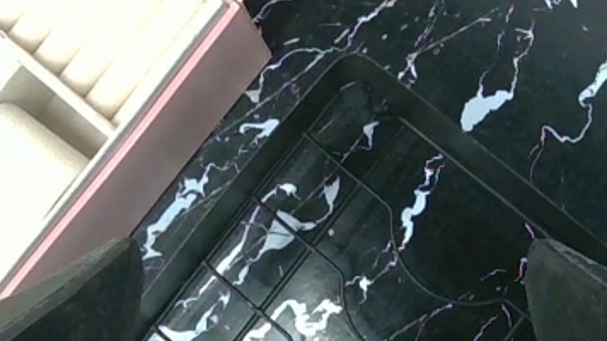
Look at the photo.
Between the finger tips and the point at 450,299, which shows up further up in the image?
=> the finger tips
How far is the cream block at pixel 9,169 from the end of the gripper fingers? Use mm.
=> 150 millimetres
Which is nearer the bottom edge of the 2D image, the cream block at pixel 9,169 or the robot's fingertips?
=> the robot's fingertips
